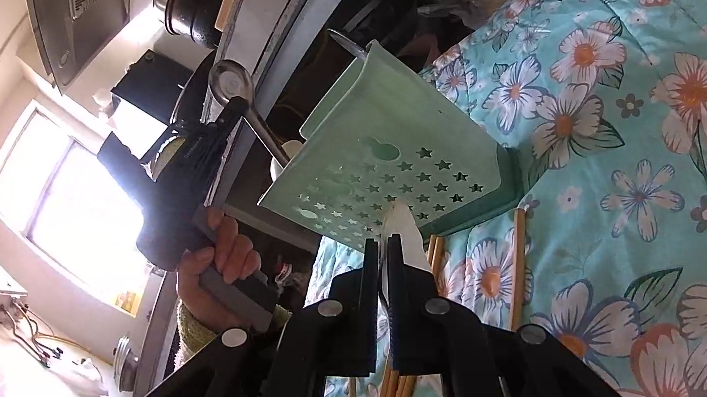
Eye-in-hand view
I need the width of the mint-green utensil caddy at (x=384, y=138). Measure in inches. 6.3 inches
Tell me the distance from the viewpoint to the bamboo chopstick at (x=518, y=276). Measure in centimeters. 16.4 centimeters
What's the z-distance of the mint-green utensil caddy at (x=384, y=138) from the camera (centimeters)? 18.3 centimeters
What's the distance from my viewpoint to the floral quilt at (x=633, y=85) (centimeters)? 13.9 centimeters
